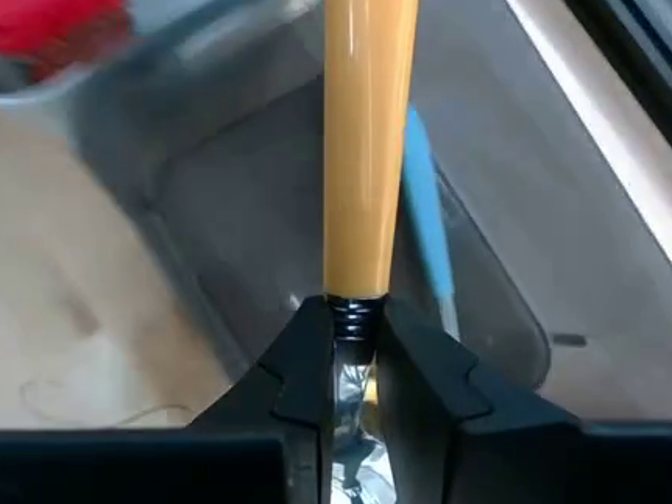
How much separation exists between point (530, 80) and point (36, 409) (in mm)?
267

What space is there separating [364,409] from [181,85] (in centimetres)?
17.2

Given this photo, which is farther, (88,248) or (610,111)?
(610,111)

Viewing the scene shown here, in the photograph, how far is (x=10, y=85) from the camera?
0.437ft

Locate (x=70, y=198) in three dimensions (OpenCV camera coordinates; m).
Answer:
(-0.111, -0.022, 0.207)

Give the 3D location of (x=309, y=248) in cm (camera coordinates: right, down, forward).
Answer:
(-1.2, -0.1, 22.2)

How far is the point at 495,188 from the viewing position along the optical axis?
9.50 inches

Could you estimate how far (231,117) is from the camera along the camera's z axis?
222 mm

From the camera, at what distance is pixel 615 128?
0.847 feet

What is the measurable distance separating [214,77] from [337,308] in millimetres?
163

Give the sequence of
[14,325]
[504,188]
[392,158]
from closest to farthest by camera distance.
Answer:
[392,158] < [14,325] < [504,188]

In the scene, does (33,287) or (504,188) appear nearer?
(33,287)

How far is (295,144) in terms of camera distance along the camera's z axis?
226mm

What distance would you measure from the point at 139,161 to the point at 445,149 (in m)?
0.138

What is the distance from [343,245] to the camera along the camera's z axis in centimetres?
9.6

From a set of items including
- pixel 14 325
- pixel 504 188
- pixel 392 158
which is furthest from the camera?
pixel 504 188

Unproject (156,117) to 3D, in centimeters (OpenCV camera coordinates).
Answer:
(-7.8, -5.8, 21.7)

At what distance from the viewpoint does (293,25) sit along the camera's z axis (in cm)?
23.1

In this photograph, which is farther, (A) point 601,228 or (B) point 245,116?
(A) point 601,228

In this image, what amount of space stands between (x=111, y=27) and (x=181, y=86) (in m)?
0.079

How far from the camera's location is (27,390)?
198 mm

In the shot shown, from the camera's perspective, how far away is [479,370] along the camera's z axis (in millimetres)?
73

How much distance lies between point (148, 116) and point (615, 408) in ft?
0.815
